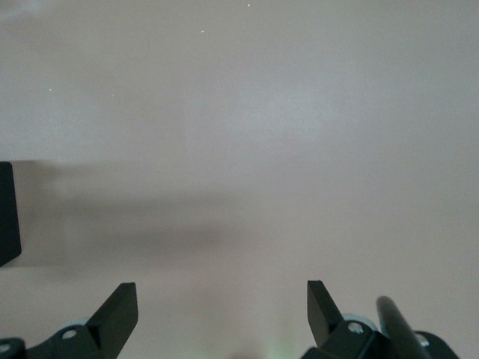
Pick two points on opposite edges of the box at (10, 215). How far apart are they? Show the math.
True size ≈ 21.6 cm
Edges: (10, 163), (10, 260)
Size in pixels = 260 - 163 = 97 px
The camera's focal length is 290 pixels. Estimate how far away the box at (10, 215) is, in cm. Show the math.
Depth = focal length * true size / size in pixels = 290 * 21.6 / 97 = 64.6 cm
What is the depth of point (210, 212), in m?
0.667
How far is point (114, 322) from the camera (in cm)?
12.4
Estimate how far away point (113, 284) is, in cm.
69.1
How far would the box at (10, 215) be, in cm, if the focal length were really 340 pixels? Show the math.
Depth = focal length * true size / size in pixels = 340 * 21.6 / 97 = 75.7 cm
